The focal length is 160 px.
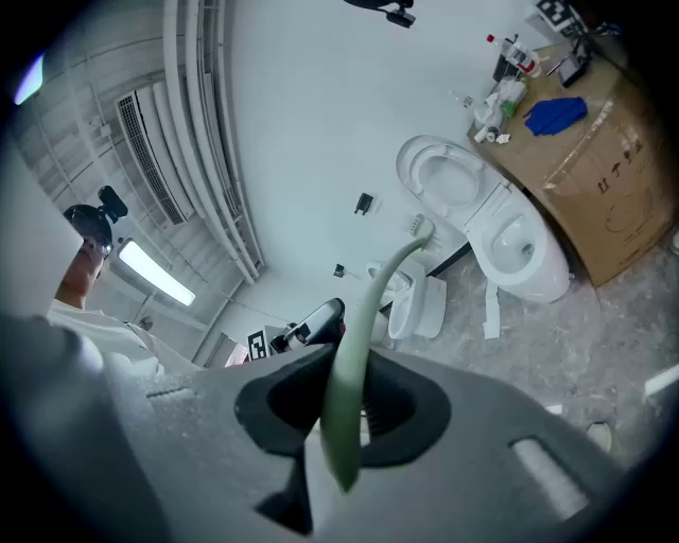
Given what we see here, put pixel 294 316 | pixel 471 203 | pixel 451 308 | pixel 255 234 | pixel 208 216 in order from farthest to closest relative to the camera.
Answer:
pixel 294 316, pixel 255 234, pixel 208 216, pixel 451 308, pixel 471 203

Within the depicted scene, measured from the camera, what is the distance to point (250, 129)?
3.526ft

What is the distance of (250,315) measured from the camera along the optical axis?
273.8 cm

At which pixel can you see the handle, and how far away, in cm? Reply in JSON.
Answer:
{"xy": [357, 350], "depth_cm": 9.4}

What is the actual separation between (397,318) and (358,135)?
154.1cm

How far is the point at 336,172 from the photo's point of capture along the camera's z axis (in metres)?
1.210

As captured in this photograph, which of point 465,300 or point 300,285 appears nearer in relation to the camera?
point 465,300

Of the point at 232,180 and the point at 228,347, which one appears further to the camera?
the point at 228,347

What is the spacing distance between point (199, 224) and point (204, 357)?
95.84 inches

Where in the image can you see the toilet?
(509, 240)

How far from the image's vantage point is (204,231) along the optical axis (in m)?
1.797

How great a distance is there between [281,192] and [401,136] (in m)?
1.273

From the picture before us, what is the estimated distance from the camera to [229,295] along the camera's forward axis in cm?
269.7

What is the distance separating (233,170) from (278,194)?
58.3 centimetres

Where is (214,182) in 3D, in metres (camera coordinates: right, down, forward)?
(-1.322, -0.878, 1.286)

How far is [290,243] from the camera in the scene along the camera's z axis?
2.256 m

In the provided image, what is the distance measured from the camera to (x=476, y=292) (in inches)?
40.45

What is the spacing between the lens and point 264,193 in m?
1.661

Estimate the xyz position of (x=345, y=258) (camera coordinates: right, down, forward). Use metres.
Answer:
(0.034, -0.123, 2.074)
